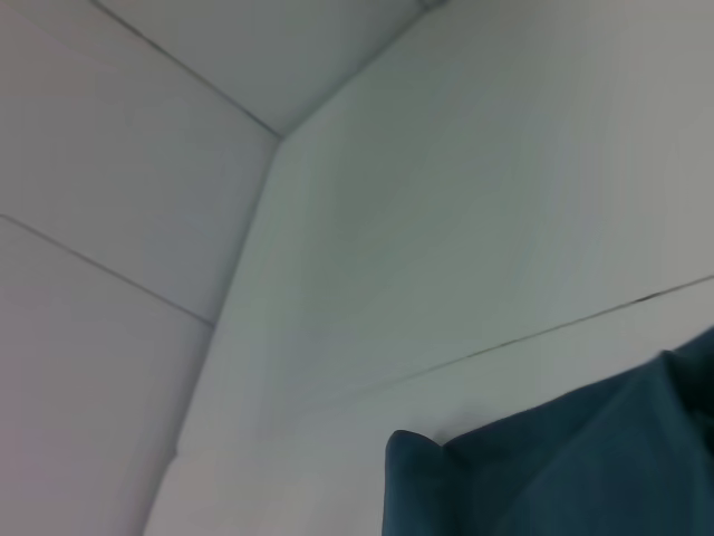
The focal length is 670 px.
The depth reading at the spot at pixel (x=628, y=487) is three hundred sixty-three millimetres.
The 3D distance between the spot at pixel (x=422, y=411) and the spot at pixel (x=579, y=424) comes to one hundred forty-nine millimetres.
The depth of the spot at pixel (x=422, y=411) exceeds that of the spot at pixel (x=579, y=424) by one hundred twenty-two millimetres.
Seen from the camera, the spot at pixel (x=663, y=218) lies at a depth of four hundred thirty-two millimetres.
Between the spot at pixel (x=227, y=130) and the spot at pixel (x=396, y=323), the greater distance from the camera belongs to the spot at pixel (x=227, y=130).
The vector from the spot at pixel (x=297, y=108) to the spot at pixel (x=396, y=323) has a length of six hundred nineteen millimetres.
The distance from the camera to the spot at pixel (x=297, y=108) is one thousand one hundred thirty-two millimetres.
